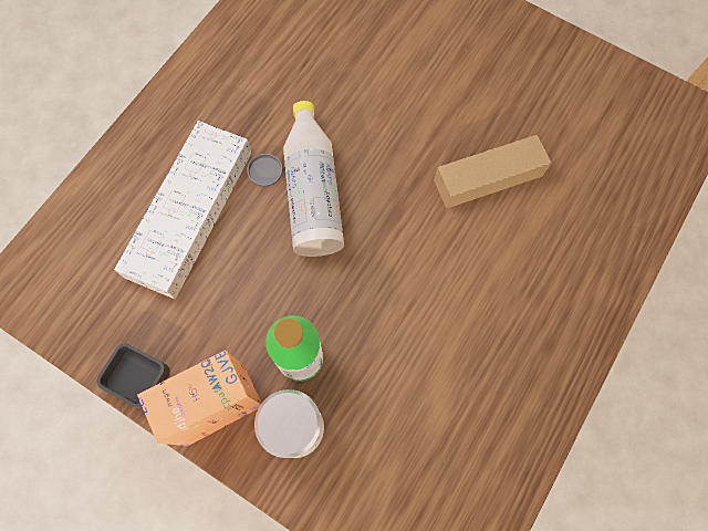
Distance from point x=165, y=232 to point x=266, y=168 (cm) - 17 centimeters
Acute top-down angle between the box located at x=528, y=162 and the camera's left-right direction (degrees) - 20 degrees
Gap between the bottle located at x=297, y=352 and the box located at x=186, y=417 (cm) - 4 centimeters
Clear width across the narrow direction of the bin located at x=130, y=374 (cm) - 6 centimeters
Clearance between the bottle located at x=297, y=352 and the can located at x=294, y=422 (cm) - 2 centimeters
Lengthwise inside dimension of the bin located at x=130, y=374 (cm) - 6 centimeters
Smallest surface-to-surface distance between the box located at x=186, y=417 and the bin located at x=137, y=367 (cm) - 2 centimeters
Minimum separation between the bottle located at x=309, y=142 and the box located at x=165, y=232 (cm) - 5 centimeters
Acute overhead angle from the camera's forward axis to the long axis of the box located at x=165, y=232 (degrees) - 20 degrees
